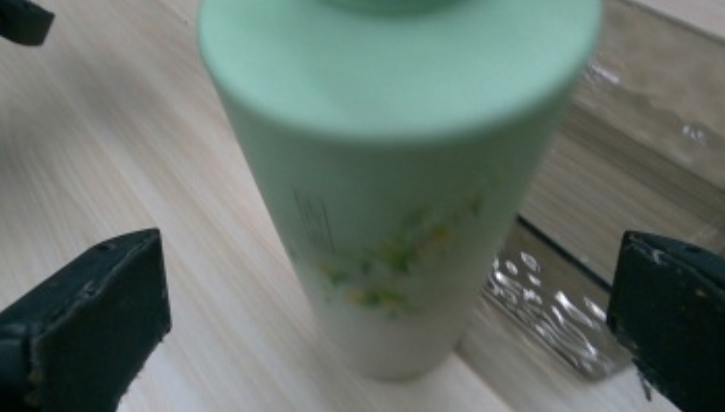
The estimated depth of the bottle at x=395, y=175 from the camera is 3.5 inches.
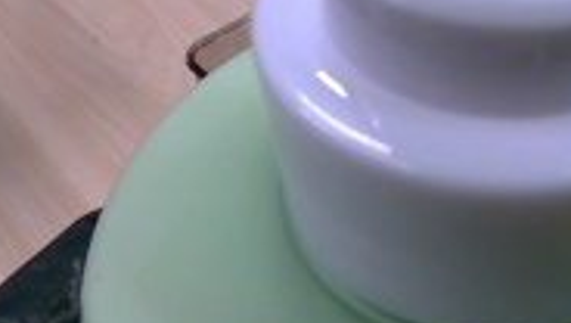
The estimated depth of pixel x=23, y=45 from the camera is 16.5 inches.
